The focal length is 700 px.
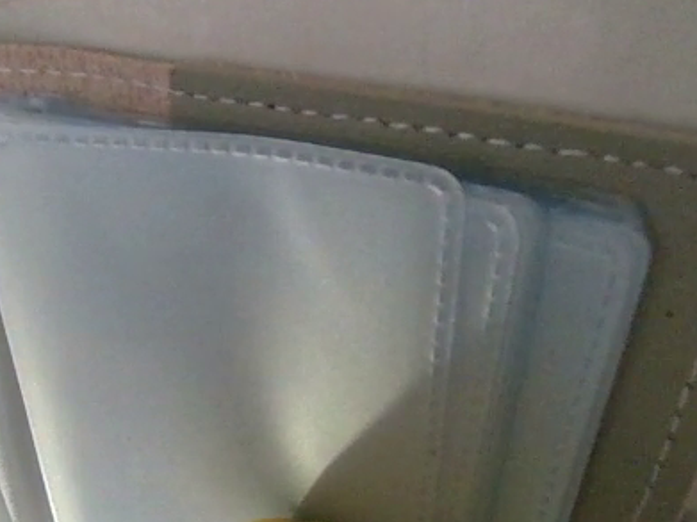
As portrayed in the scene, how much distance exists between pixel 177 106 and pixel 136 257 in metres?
0.02

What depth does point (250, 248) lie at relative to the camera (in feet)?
0.26

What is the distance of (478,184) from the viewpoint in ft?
0.23

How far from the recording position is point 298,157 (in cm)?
7.2

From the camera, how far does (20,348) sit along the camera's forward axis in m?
0.10

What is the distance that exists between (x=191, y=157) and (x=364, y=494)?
0.149ft

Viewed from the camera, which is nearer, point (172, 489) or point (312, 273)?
point (312, 273)

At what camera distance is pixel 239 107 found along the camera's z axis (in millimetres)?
75

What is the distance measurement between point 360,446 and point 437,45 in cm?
4.6

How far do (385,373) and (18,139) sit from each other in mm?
52

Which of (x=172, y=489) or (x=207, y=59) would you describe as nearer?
(x=207, y=59)

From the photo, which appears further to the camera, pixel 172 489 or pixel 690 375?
pixel 172 489

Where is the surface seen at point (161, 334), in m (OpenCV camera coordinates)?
(-0.024, 0.009, 0.087)

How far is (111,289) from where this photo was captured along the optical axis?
86 mm

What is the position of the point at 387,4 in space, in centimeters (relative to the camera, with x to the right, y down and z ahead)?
(0.3, -2.3, 6.6)

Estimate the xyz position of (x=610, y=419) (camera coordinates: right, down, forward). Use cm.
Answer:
(2.7, 1.6, 7.3)

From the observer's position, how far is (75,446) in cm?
10.1

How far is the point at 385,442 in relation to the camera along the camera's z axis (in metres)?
0.08

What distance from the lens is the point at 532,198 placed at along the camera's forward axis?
67 mm

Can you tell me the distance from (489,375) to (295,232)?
0.083 feet

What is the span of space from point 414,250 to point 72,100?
0.04 meters
